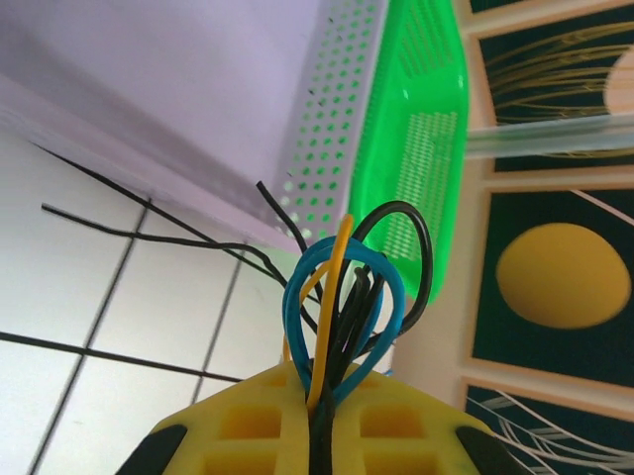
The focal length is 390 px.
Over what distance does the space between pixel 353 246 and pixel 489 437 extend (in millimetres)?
39

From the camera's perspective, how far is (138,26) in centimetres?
25.3

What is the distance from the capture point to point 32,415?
0.21 m

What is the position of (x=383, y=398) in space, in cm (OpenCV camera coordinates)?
(1.3, 3.0, 7.3)

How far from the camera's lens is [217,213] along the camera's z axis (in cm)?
21.4

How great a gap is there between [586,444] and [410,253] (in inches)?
13.74

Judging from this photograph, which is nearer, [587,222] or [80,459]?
[80,459]

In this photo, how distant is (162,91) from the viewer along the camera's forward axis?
271 mm

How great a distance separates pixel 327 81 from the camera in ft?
1.20

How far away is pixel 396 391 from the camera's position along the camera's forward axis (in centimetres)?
7.6

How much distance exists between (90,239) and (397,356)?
57.1cm

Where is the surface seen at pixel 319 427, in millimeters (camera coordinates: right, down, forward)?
(1, 32, 67)

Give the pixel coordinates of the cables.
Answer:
[331,297]

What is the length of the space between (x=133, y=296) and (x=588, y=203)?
70.0 centimetres

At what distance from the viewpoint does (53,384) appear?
222mm

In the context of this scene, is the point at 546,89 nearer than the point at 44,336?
No

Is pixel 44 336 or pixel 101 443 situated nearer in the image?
pixel 44 336

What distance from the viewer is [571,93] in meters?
0.62
